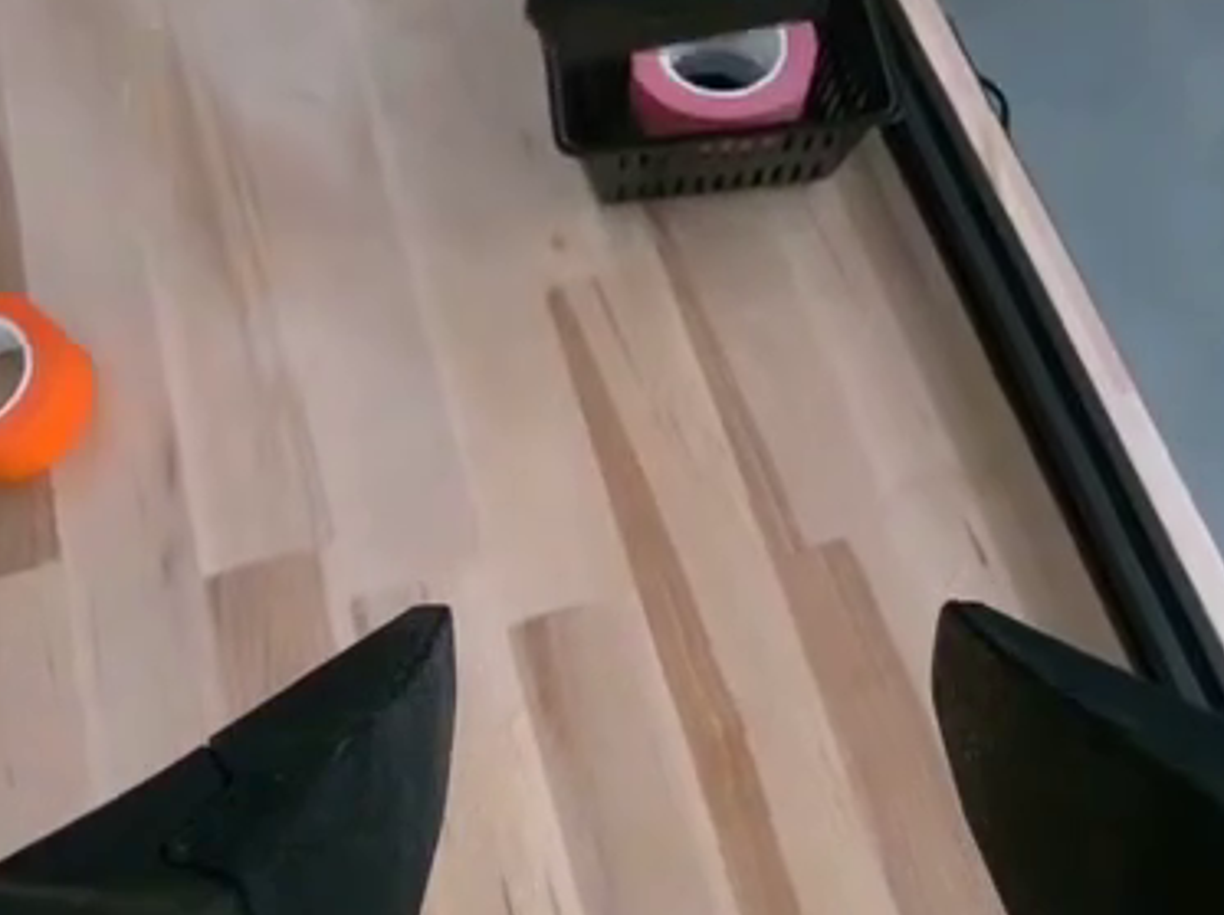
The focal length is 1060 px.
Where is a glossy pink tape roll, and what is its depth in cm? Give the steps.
Pixel: (726, 83)
Endpoints: (635, 98), (816, 68)
Span in pixels = √((816 - 635)² + (98 - 68)²) = 183 px
Physical span ≈ 6.1 cm
Depth = focal length · physical span / span in pixels = 1060 · 6.1 / 183 = 35.3 cm
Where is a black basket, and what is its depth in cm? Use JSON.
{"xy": [644, 168], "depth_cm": 36.4}
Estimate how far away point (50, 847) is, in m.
0.061
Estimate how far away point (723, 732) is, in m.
0.327
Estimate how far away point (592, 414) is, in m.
0.364
